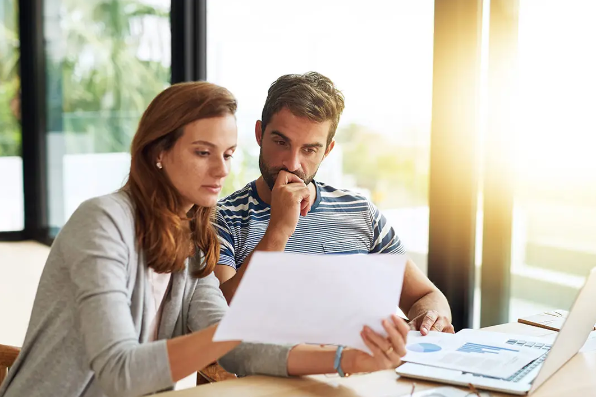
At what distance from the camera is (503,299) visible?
2390 mm

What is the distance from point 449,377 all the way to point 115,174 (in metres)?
4.44

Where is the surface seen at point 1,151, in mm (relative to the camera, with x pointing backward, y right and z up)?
(-6445, -2755, 436)

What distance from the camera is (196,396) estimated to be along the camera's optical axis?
46.1 inches

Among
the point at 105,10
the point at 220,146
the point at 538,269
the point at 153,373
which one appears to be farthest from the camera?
the point at 105,10

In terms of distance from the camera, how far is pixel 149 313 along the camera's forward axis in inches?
53.5

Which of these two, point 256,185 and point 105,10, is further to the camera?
point 105,10

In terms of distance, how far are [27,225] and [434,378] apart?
19.7 feet

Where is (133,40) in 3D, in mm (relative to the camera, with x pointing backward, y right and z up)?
(-4937, -1175, 1135)

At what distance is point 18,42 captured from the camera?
6378 mm

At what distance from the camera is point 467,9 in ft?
7.55

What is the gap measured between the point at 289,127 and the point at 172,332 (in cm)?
68

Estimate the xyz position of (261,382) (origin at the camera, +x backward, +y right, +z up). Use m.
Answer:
(-1.26, -0.07, -0.34)

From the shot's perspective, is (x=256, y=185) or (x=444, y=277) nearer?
(x=256, y=185)

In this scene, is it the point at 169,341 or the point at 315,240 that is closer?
the point at 169,341

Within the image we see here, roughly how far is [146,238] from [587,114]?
1.51 meters

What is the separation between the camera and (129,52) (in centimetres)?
504

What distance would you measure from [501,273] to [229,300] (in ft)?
3.53

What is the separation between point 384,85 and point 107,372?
1.93 metres

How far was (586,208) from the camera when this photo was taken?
2192 mm

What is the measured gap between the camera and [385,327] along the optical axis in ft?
3.77

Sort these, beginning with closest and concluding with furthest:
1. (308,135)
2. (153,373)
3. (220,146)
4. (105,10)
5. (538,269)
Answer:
(153,373)
(220,146)
(308,135)
(538,269)
(105,10)

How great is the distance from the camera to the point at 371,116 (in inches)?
113
